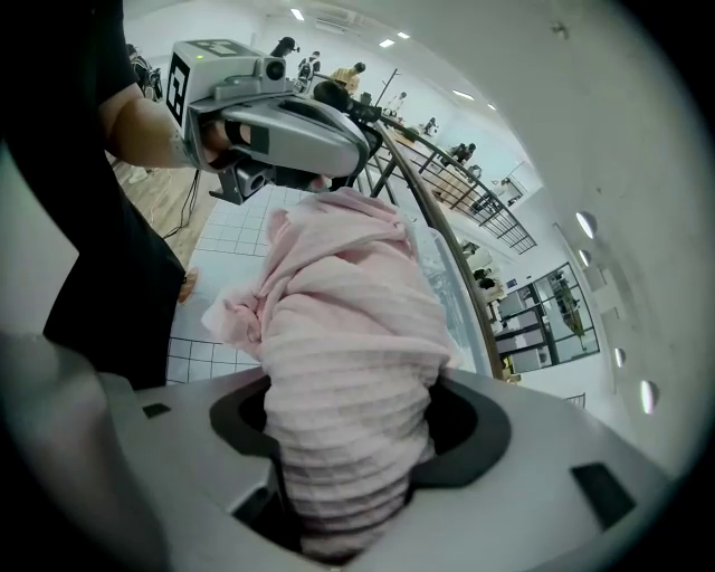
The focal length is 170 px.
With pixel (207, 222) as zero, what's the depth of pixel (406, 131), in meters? 1.55
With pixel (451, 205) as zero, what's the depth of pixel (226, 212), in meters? -2.77
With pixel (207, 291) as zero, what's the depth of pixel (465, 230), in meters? 3.15
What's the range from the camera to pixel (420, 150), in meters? 2.47
